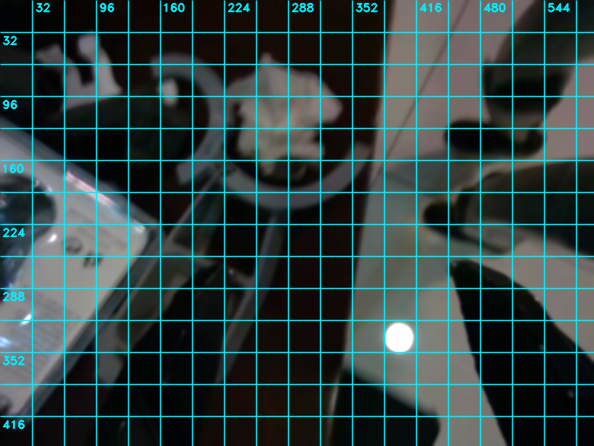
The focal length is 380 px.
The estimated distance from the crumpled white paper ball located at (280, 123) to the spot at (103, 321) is 4.7 inches.
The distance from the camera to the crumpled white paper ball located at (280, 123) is 6.0 inches.
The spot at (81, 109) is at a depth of 6.8 inches.
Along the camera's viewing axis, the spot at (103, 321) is 6.7 inches out.
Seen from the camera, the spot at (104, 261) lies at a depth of 6.6 inches.
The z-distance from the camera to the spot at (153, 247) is 6.6 inches.
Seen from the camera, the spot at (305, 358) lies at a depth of 6.8 inches.
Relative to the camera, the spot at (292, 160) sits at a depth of 6.4 inches.
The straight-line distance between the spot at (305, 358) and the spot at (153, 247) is 3.3 inches.
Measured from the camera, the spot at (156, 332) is 3.0 inches away.
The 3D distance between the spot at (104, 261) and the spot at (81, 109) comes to 2.8 inches.
